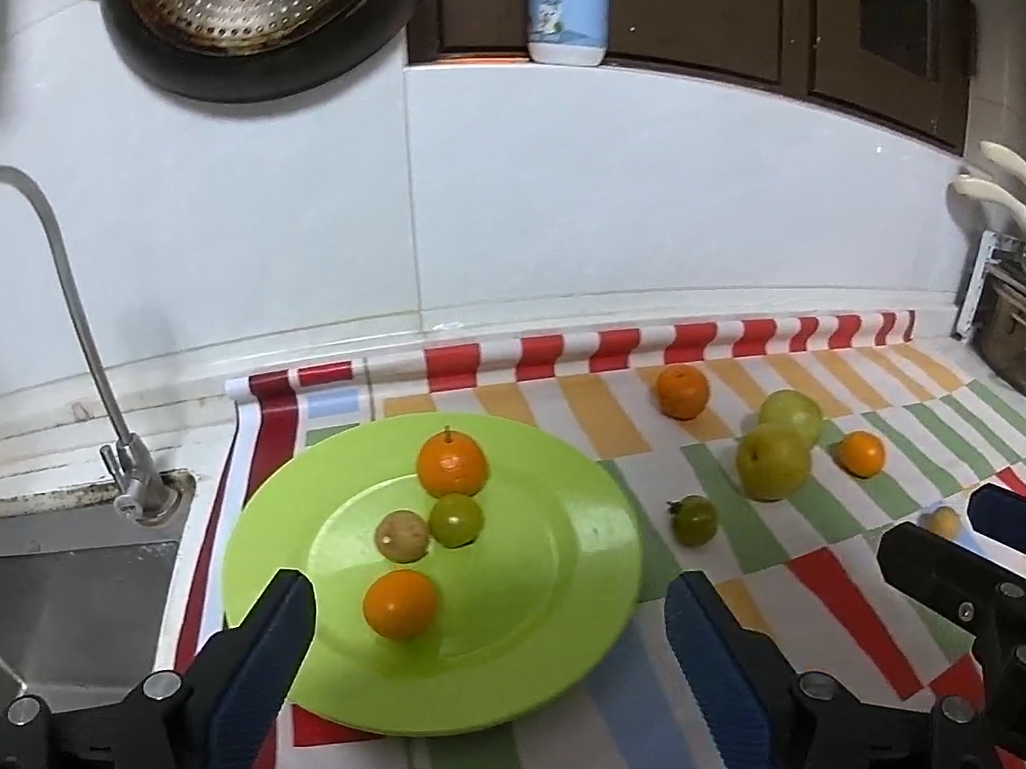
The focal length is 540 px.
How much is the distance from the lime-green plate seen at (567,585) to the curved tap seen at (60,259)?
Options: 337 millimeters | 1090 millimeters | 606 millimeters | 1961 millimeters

337 millimeters

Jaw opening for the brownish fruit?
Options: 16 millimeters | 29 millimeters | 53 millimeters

29 millimeters

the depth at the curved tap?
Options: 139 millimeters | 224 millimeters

224 millimeters

